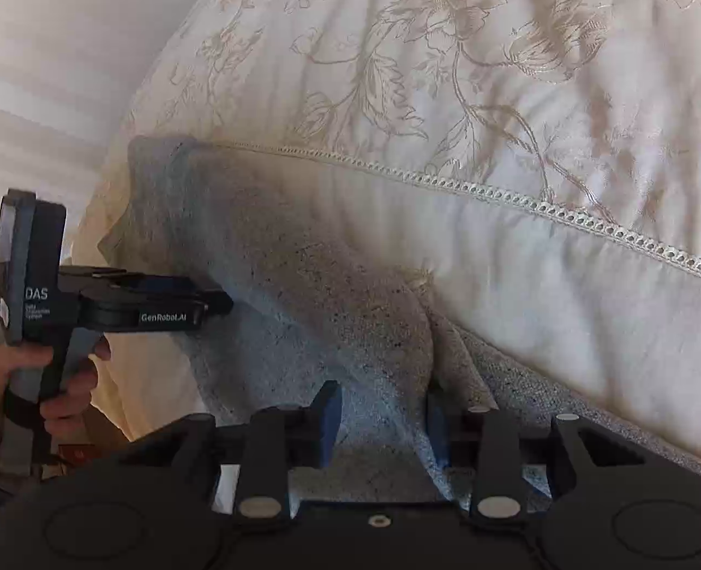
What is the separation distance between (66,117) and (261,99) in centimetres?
132.6

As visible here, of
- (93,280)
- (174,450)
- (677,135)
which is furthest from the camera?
(93,280)

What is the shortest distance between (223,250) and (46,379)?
0.135m

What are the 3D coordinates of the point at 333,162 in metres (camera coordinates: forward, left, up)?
(0.211, 0.010, 0.064)

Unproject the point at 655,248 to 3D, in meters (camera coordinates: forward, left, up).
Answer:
(0.102, -0.094, 0.012)

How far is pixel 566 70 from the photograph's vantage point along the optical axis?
0.132 meters

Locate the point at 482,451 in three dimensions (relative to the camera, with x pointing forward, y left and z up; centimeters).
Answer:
(7.3, -2.5, -3.3)

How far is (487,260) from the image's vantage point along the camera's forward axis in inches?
5.66

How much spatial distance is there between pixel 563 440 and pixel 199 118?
397 mm

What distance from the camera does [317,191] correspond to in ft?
0.707

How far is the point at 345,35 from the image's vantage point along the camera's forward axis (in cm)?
23.2

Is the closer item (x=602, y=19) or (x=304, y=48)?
(x=602, y=19)

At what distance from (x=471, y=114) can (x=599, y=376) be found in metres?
0.115

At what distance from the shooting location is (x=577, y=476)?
5.7 cm

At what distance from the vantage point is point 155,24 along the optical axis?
1.155 metres

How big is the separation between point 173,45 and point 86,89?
0.962 meters

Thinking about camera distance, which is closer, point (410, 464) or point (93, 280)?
point (410, 464)

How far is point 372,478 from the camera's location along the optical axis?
0.143 meters

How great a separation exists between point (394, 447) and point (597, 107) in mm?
147

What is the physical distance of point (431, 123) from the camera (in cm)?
17.2

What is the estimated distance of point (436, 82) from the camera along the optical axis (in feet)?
0.569

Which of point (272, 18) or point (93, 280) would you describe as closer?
point (93, 280)

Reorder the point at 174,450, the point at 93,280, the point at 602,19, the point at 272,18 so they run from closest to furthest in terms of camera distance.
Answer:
the point at 174,450, the point at 602,19, the point at 93,280, the point at 272,18
